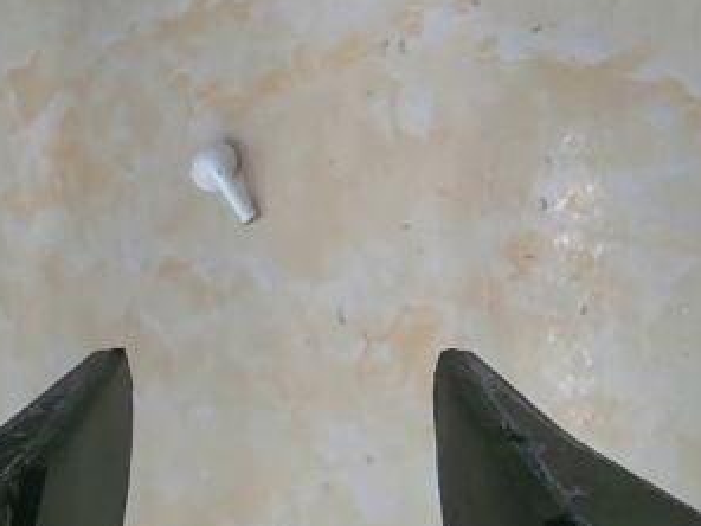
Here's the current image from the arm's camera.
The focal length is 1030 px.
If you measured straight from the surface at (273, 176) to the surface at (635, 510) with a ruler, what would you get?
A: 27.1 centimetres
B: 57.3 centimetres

A

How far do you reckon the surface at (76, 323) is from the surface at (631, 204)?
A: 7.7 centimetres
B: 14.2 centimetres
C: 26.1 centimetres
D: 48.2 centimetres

C

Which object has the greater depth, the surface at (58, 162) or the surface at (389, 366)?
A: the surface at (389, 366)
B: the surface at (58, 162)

B

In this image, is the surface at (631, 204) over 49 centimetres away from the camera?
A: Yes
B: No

B

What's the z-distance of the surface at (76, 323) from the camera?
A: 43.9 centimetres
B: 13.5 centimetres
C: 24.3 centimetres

A

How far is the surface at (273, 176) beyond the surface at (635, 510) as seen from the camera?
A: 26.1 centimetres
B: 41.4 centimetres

A

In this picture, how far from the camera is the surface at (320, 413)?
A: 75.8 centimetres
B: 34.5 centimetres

B

